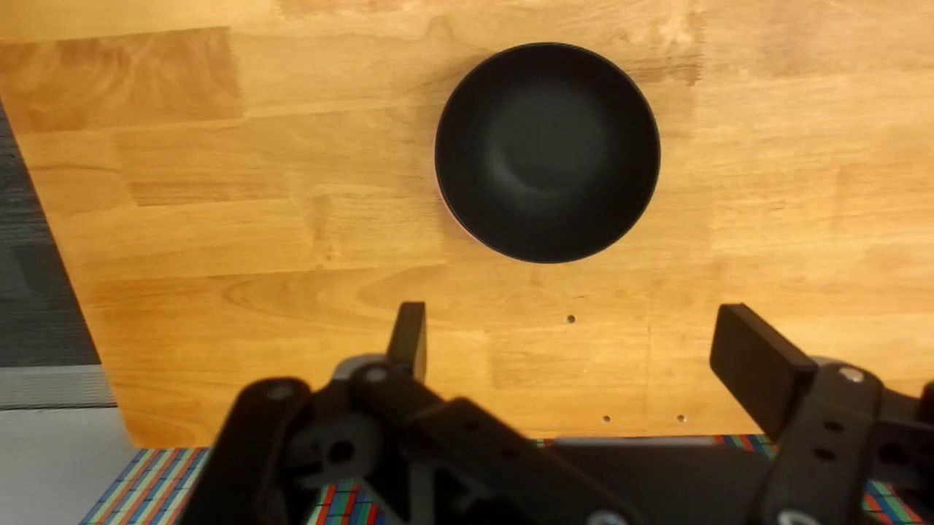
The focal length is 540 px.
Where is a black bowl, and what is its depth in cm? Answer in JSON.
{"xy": [546, 152], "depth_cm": 47.8}
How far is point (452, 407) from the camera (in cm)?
9.6
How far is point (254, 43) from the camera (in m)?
0.47
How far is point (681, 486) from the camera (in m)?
0.09
